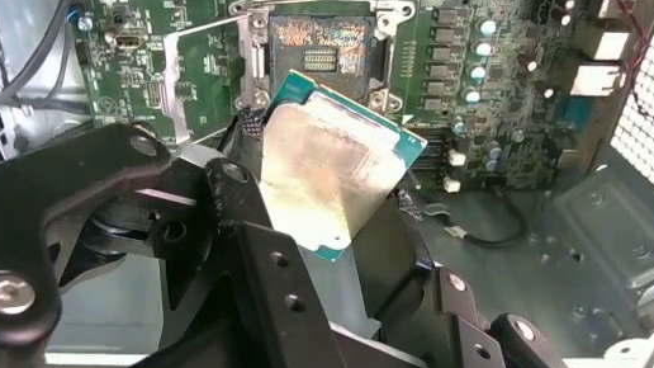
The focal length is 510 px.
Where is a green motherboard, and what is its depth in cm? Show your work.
Pixel: (441, 15)
Opposite edges: (76, 46), (582, 46)
Size in the image = 582 - 76 = 506 px
Real size ≈ 28.7 cm
Distance from the camera = focal length · real size / size in the image = 510 · 28.7 / 506 = 28.9 cm
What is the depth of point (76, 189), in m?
0.083
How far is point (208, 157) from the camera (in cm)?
12.5
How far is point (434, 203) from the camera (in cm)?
33.7
